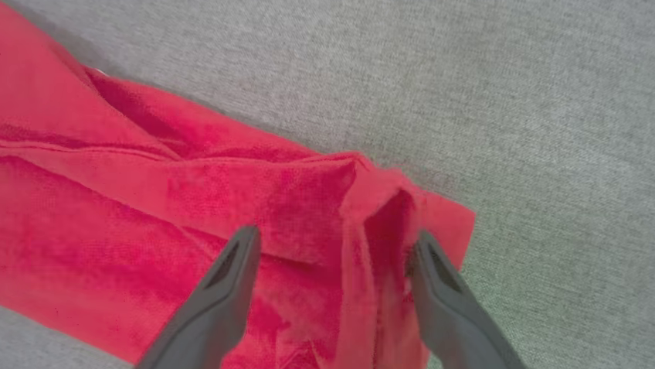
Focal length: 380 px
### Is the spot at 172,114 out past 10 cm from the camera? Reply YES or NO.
YES

